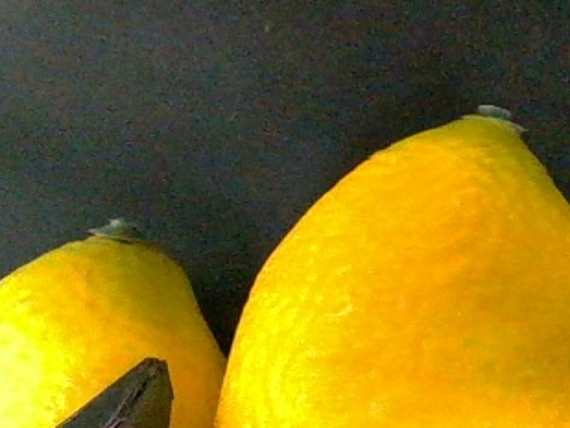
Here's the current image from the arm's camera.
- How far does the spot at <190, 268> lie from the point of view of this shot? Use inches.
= 5.9
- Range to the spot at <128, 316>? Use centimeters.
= 11.2
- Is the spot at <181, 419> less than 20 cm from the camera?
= Yep
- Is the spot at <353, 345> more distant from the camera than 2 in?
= Yep
